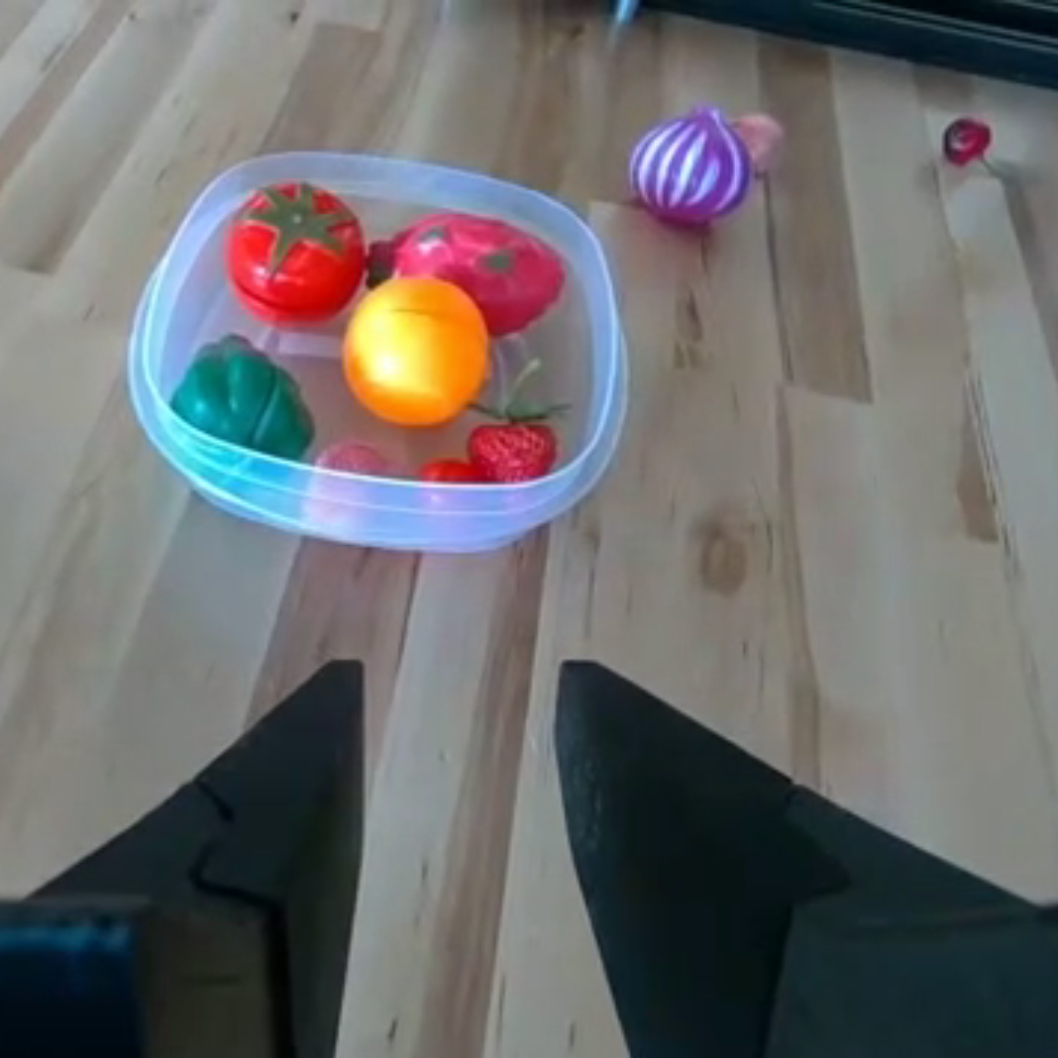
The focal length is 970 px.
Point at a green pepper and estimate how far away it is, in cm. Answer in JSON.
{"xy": [236, 399], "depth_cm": 31.6}
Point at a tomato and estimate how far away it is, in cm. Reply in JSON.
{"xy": [295, 242], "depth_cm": 35.2}
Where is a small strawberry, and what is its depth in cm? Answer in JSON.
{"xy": [512, 447], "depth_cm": 32.5}
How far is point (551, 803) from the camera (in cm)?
29.1
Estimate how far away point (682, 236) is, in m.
0.45
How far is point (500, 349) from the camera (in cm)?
38.3
